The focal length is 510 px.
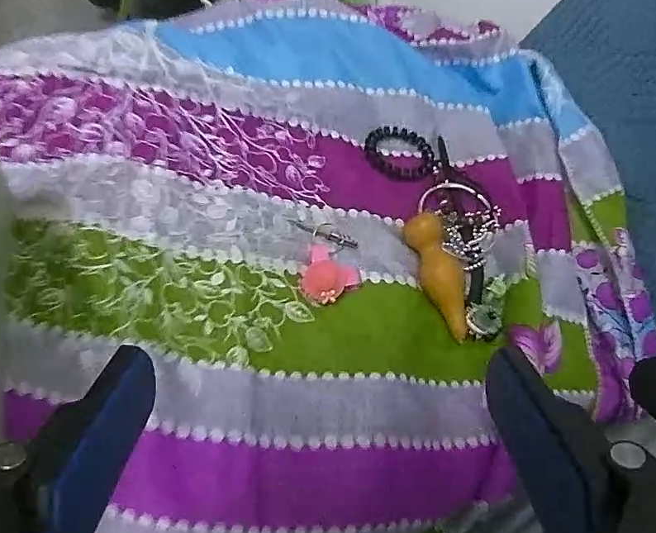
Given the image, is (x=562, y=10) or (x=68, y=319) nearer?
(x=68, y=319)

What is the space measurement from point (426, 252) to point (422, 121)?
12.8 cm

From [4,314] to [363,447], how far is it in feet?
0.665

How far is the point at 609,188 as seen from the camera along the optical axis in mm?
370

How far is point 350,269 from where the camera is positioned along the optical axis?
1.025 feet

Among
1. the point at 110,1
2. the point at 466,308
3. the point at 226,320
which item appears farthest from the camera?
the point at 110,1

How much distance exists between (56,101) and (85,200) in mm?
83

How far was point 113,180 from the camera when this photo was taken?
275 millimetres

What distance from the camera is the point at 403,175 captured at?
36.4 cm

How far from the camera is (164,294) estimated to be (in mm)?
266

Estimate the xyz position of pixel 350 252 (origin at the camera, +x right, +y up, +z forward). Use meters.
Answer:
(0.014, 0.009, 0.322)

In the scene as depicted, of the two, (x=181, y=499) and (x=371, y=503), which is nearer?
(x=181, y=499)

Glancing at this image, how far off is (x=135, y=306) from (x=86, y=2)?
3.138ft

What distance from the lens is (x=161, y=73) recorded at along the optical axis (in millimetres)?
310

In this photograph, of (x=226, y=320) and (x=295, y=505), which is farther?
(x=226, y=320)

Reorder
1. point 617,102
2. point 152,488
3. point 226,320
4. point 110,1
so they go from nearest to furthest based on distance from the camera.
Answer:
1. point 152,488
2. point 226,320
3. point 617,102
4. point 110,1

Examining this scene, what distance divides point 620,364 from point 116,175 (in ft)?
1.249

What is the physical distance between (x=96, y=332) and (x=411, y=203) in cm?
22.9

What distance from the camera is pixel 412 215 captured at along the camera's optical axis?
14.00 inches

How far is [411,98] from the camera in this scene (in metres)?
0.392

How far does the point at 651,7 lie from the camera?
0.314m

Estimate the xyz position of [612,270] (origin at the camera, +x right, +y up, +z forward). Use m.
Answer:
(0.223, -0.008, 0.355)

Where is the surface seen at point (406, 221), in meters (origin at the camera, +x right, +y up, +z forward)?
(0.053, 0.030, 0.336)
